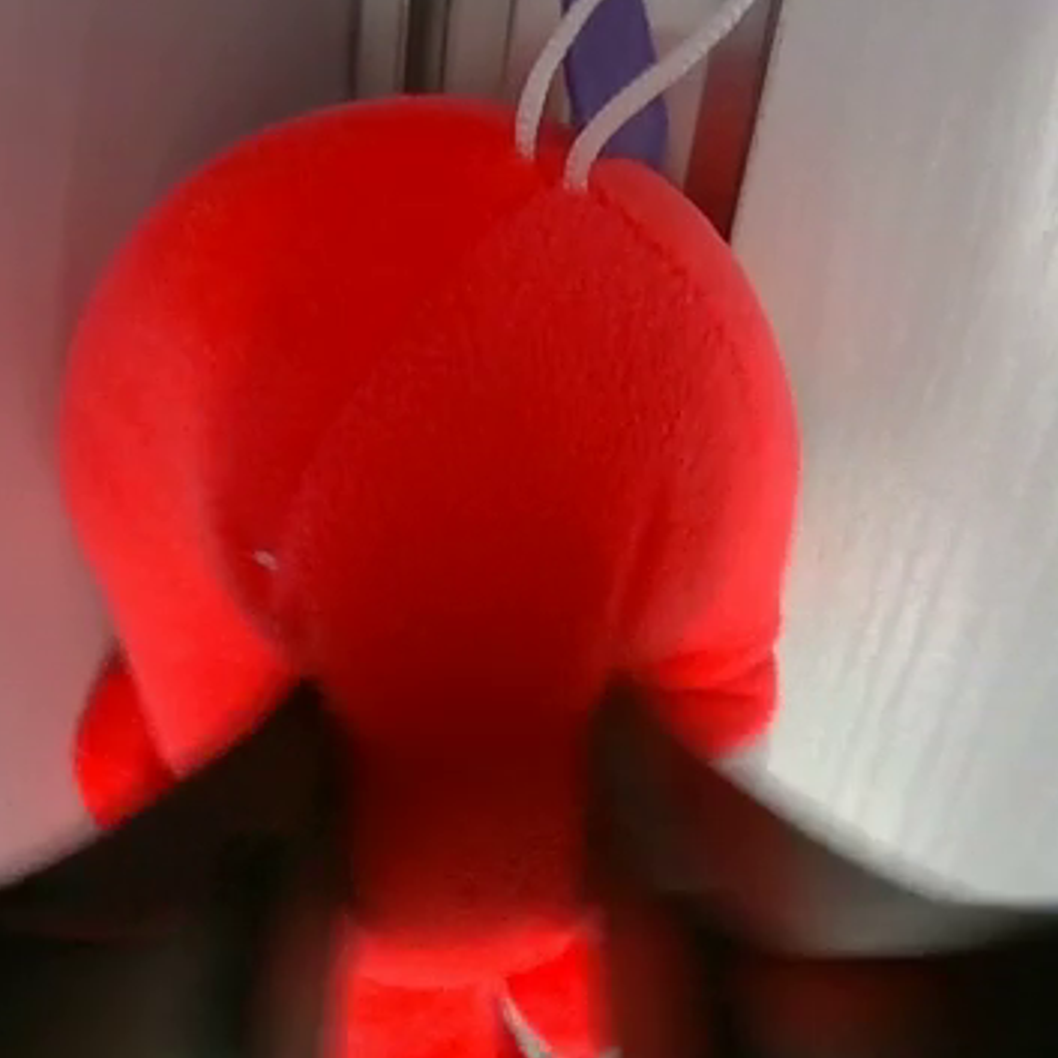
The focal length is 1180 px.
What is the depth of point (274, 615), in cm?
12.6
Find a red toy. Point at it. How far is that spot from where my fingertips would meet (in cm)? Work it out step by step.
Where the fingertips would meet: pixel (466, 671), depth ≈ 14.9 cm
Red toy: pixel (433, 427), depth ≈ 12.1 cm
Forward = object depth − fingertip depth = 12.1 − 14.9 = -2.8 cm
Right of the fingertips ≈ -0.4 cm
Down from the fingertips ≈ -2.9 cm
Distance = √(forward² + right² + down²) = √((-2.8)² + (-0.4)² + (-2.9)²) = 4.1 cm
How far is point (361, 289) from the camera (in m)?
0.123
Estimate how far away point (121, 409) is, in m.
0.132
